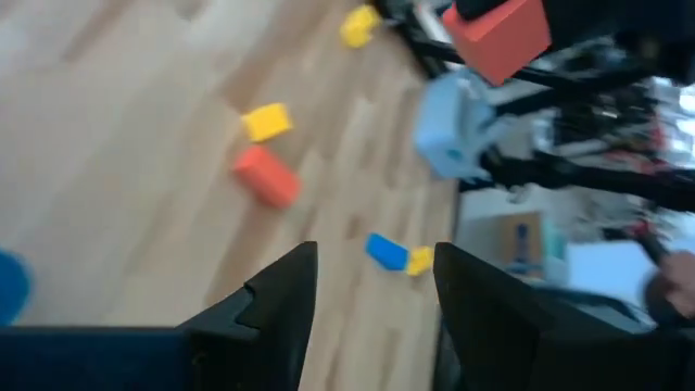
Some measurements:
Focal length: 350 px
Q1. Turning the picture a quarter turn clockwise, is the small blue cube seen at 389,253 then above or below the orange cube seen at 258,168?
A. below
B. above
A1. A

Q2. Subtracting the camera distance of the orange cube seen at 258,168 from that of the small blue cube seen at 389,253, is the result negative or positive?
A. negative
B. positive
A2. B

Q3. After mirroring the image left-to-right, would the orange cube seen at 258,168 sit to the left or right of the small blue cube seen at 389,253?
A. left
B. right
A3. B

